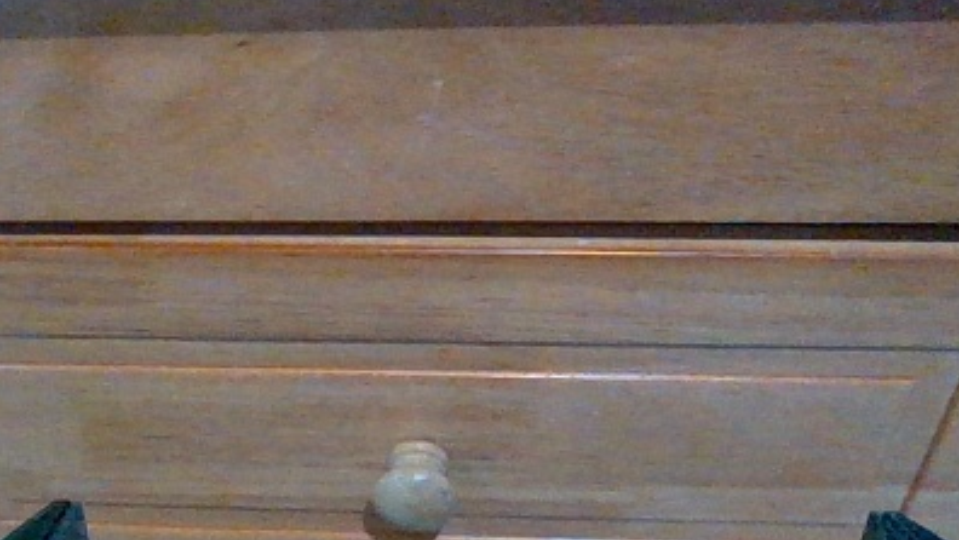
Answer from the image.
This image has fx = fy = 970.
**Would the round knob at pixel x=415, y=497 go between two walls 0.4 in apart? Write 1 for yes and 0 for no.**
0

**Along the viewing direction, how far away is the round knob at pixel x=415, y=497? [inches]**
That's 10.7 in.

